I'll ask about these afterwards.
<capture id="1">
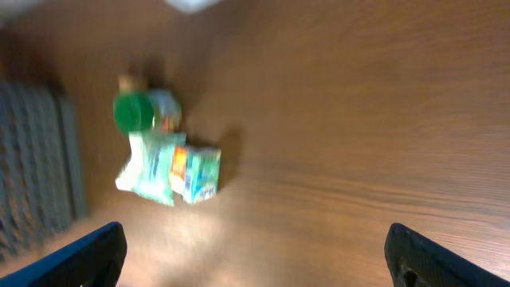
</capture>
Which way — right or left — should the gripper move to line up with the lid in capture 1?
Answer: Left.
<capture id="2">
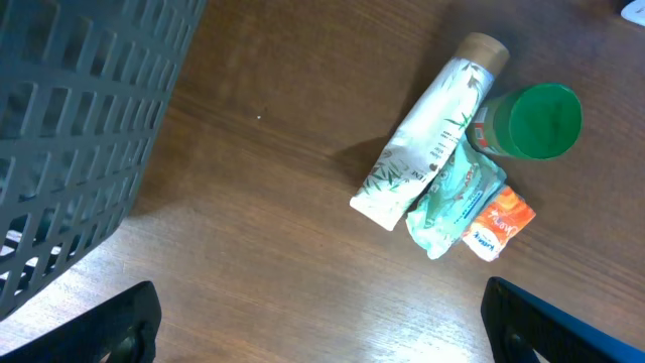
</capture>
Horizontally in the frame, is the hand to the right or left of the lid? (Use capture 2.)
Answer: Left.
